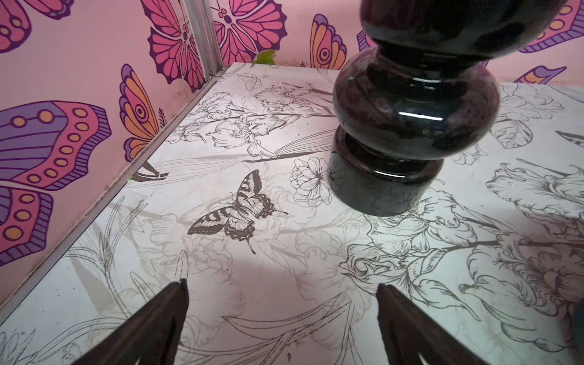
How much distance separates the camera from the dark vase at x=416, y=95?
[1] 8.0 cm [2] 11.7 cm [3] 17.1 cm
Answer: [2]
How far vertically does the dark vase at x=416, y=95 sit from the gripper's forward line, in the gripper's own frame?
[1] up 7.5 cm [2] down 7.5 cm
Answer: [1]
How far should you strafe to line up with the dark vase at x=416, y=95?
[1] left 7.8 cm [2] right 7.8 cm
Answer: [2]
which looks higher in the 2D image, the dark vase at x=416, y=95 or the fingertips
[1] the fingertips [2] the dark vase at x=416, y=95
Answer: [2]
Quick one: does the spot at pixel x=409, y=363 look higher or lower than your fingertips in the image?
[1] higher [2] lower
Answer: [2]
